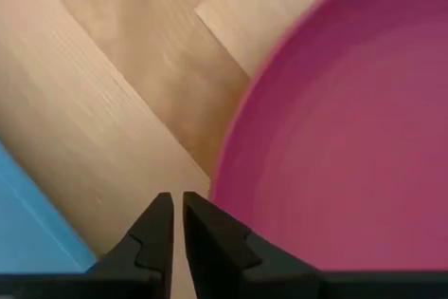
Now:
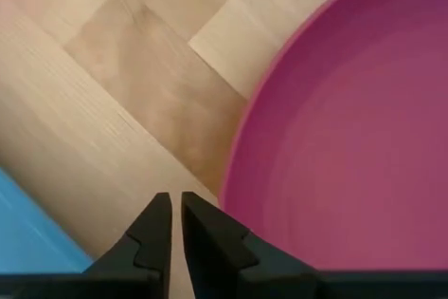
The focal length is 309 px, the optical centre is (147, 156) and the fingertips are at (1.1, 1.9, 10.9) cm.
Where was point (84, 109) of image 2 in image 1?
[79, 71]
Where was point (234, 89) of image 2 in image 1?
[237, 64]
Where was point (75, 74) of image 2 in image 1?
[72, 31]
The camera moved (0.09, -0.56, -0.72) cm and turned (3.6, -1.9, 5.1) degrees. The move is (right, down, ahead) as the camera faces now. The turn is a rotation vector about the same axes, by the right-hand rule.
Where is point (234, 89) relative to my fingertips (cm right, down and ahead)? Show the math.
In image 1: (237, 64)
Lens distortion: small
Corrected for the turn = (237, 64) rotated by (-3.6, 1.9, -5.1) degrees = (239, 76)
Parallax in y = 76 - 89 = -13 px
Pixels from centre = 76 - 156 = -80 px
Depth = (focal length * move down - pixels from centre * move ahead) / parallax = (309 * (-0.56) - (-80) * (-0.72)) / (-13) = (-173.04 - 57.6) / (-13) = -230.64 / (-13) = 17.7 cm
Right of the camera = (x - centre x) * depth / focal length = (234 - 147) * 17.7 / 309 = 5.0 cm
Down from the camera = (y - centre y) * depth / focal length = (89 - 156) * 17.7 / 309 = -3.8 cm
From the fingertips = (right, down, depth) - fingertips = (5.0, -3.8, 17.7) - (1.1, 1.9, 10.9) = (3.9, -5.7, 6.8) cm
Between the fingers? no
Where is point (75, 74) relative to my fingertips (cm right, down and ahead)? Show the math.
In image 1: (72, 31)
Lens distortion: small
Corrected for the turn = (72, 31) rotated by (-3.6, 1.9, -5.1) degrees = (75, 60)
Parallax in y = 60 - 74 = -14 px
Pixels from centre = 60 - 156 = -96 px
Depth = (focal length * move down - pixels from centre * move ahead) / parallax = (309 * (-0.56) - (-96) * (-0.72)) / (-14) = (-173.04 - 69.12) / (-14) = -242.16 / (-14) = 17.3 cm
Right of the camera = (x - centre x) * depth / focal length = (75 - 147) * 17.3 / 309 = -4.0 cm
Down from the camera = (y - centre y) * depth / focal length = (74 - 156) * 17.3 / 309 = -4.6 cm
From the fingertips = (right, down, depth) - fingertips = (-4.0, -4.6, 17.3) - (1.1, 1.9, 10.9) = (-5.1, -6.5, 6.4) cm
Between the fingers? no
